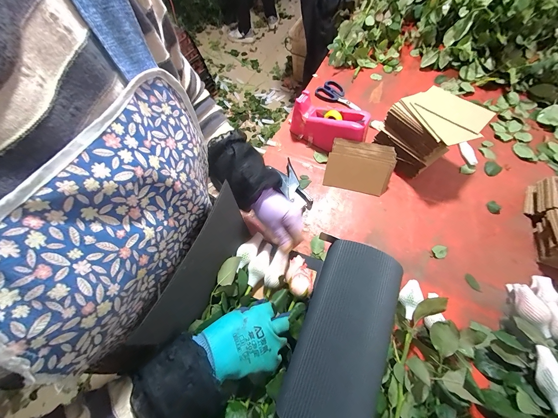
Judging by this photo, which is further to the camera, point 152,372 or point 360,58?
point 360,58

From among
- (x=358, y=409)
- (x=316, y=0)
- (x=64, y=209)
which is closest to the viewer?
(x=64, y=209)

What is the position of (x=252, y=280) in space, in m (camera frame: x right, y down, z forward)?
(-0.046, 0.122, 0.403)

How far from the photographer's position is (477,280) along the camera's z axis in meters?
0.469

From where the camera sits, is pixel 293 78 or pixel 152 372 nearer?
pixel 152 372

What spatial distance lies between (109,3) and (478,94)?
2.965 feet

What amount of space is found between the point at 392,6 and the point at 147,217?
3.258 ft

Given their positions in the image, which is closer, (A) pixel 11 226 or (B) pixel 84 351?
(A) pixel 11 226

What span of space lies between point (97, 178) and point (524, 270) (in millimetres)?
703

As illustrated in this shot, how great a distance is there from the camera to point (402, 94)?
0.703m

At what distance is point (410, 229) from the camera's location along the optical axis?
20.47 inches

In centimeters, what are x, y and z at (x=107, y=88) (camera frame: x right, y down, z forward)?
(-13.1, -9.2, 18.0)

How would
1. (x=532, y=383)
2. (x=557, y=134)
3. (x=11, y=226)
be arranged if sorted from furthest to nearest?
(x=557, y=134) → (x=532, y=383) → (x=11, y=226)

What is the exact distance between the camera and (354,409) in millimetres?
243

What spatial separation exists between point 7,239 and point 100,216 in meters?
0.052

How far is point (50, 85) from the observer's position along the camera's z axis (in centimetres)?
15.2

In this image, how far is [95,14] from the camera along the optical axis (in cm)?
17.2

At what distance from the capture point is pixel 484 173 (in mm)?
574

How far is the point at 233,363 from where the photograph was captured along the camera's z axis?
11.98 inches

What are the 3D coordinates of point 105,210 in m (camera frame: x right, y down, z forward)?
(-0.136, 0.001, 0.185)

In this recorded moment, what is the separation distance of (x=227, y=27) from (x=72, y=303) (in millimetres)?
2582

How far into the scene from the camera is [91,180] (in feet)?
0.551

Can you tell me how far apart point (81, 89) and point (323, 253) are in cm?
44.5
